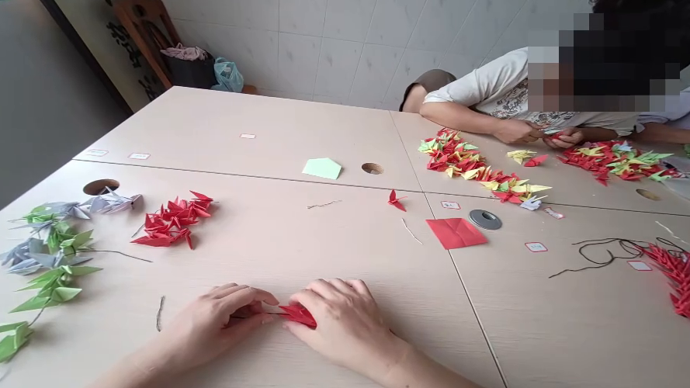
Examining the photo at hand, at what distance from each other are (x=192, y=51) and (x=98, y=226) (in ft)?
4.834

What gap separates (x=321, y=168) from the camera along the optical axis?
54.1cm

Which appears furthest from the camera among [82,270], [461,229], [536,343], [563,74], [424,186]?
[563,74]

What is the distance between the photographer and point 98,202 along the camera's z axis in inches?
13.71

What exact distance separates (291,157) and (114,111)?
126.8 cm

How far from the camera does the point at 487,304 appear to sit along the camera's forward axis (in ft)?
1.206

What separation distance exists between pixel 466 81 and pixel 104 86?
1.520 meters

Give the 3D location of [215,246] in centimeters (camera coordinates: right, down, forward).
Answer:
(-19.8, 10.6, 34.0)

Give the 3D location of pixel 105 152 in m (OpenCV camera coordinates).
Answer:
(-0.516, -0.120, 0.475)

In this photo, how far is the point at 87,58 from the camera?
98.4 centimetres

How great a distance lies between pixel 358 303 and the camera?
254mm

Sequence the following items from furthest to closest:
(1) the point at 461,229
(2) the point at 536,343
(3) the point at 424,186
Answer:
(3) the point at 424,186 > (1) the point at 461,229 > (2) the point at 536,343

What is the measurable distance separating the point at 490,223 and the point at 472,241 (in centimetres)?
8.8

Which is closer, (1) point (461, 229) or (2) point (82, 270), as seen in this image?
(2) point (82, 270)

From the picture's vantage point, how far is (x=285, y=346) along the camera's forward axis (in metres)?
0.254

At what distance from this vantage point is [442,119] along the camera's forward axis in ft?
2.932

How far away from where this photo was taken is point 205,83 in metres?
1.401

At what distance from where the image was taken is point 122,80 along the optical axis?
1.175m

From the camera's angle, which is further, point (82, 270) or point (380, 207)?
point (380, 207)

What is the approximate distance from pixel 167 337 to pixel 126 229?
9.90 inches

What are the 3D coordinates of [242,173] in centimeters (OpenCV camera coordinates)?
(-19.2, -4.9, 43.9)

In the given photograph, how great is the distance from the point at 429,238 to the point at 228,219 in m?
0.353
